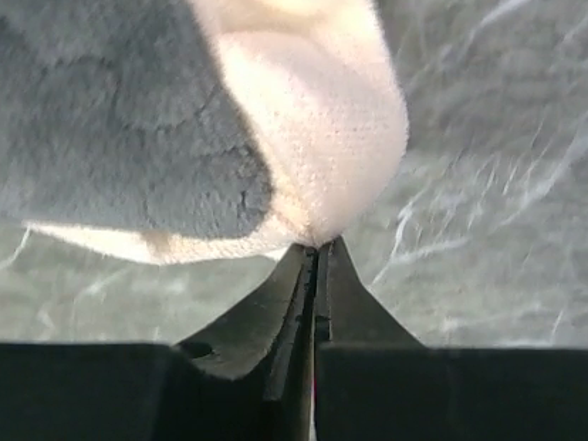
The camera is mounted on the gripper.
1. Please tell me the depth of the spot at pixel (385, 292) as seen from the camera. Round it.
approximately 22 centimetres
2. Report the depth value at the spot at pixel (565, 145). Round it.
approximately 17 centimetres
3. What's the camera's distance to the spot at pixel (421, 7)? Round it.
approximately 15 centimetres
